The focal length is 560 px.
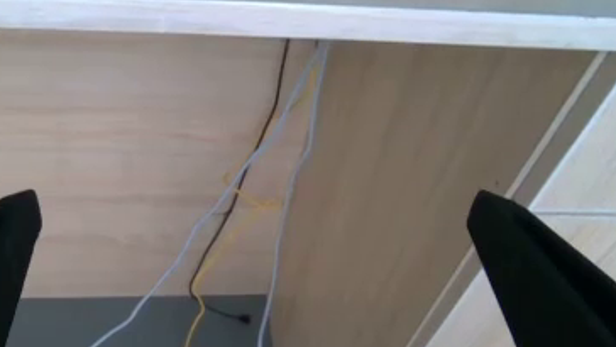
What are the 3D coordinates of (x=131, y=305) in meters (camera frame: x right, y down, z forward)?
(-0.391, 0.296, 1.215)

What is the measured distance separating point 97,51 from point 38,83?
11.1 cm

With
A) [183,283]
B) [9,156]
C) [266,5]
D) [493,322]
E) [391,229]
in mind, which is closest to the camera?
[266,5]

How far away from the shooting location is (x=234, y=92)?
0.907m

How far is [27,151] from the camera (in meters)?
0.913

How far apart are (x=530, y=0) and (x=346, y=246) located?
0.512m

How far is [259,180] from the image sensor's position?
1036 millimetres

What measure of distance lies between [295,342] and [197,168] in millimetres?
365

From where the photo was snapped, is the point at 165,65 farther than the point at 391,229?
Yes

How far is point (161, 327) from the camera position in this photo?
1.189 m

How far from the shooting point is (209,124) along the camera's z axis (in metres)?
0.940

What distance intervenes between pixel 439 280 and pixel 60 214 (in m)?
0.766

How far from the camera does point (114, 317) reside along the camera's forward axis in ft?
3.887

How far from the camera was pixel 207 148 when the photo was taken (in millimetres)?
973

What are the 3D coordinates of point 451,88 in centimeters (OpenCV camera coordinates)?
(12.4, -7.2, 53.3)

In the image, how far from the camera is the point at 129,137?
932 mm

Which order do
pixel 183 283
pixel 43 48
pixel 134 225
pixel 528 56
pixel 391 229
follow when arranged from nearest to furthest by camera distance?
pixel 528 56 < pixel 391 229 < pixel 43 48 < pixel 134 225 < pixel 183 283

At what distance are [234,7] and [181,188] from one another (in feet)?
2.649

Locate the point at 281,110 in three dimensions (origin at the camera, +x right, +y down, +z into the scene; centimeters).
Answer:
(-4.2, -9.9, 93.4)

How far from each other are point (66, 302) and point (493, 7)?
3.793ft

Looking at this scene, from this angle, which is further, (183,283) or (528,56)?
(183,283)

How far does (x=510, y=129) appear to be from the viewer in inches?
17.18

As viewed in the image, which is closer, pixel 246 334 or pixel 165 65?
pixel 165 65
